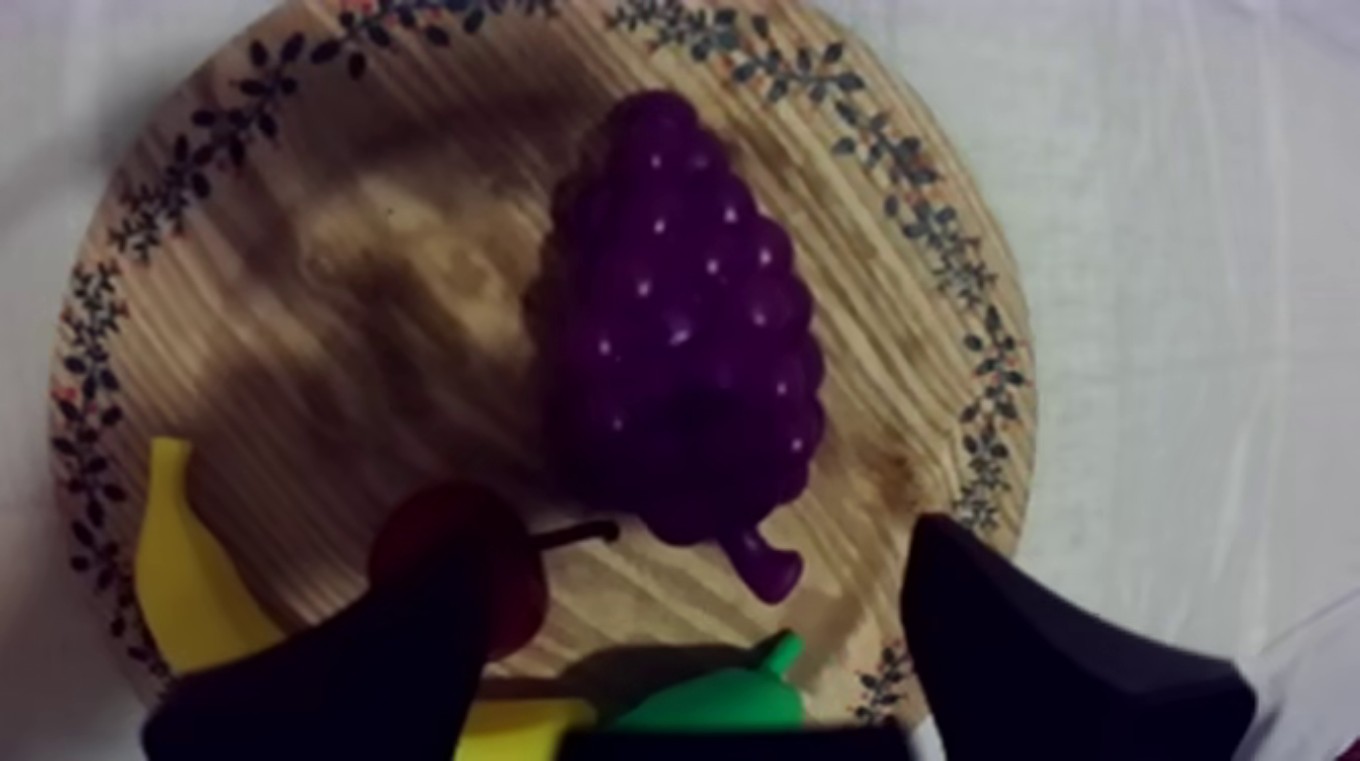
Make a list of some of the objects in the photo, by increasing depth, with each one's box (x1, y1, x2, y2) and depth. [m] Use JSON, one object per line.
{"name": "yellow toy banana", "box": [134, 437, 285, 674], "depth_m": 0.178}
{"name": "purple toy grape bunch", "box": [546, 91, 826, 603], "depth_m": 0.185}
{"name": "round wooden plate", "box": [51, 0, 1036, 723], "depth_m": 0.206}
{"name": "green toy pepper", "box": [611, 633, 803, 733], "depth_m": 0.232}

